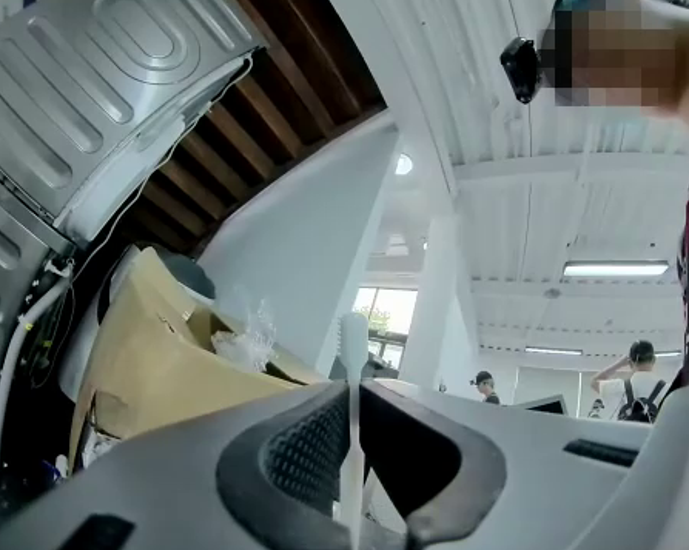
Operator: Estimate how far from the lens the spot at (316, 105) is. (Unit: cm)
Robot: 136.6 cm.
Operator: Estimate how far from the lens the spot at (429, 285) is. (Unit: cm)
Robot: 170.2 cm.
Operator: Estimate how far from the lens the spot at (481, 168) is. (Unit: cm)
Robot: 158.3 cm.
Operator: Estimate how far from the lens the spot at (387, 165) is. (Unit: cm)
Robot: 125.0 cm.
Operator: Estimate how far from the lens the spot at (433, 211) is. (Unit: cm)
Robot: 193.6 cm.
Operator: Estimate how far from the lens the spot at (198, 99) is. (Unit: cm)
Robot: 54.2 cm.
